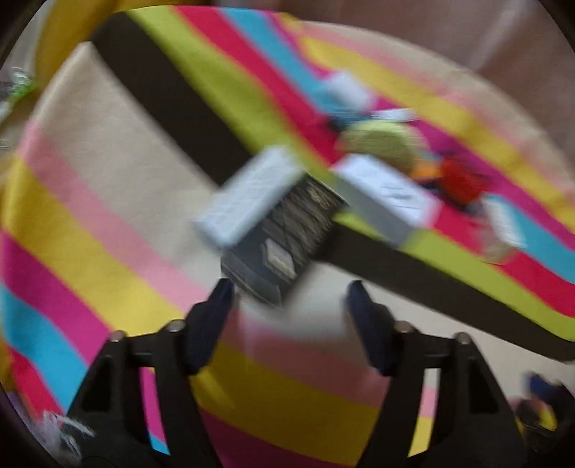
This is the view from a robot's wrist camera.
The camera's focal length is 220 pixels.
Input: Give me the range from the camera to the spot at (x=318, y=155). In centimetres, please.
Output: 20.2 cm
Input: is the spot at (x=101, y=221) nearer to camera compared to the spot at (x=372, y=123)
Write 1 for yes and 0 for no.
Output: 1
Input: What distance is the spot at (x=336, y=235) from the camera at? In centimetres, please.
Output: 17.8 cm
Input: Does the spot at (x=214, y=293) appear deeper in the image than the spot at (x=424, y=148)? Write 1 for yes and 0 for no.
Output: 0
